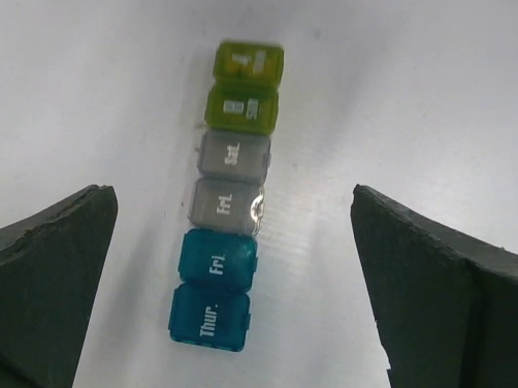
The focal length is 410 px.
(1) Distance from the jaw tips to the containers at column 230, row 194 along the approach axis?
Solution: About 4.1cm.
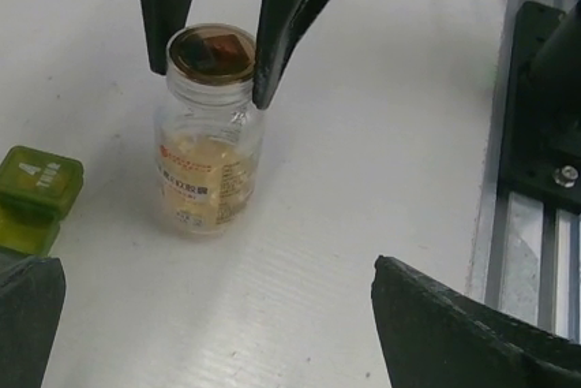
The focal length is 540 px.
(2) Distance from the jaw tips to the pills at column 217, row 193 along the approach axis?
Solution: About 8.6cm.
